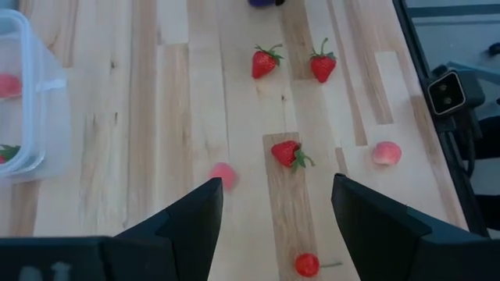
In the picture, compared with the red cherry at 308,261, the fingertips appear higher.
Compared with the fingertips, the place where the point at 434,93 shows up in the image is higher.
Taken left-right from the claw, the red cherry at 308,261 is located 5 cm to the right.
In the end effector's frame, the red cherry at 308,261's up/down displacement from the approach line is 15 cm down.
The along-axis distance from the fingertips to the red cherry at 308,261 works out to 11 cm.
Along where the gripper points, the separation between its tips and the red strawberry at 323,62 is 24 cm.
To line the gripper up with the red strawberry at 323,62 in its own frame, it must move 4 cm up.
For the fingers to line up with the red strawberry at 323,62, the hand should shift 8 cm to the right.
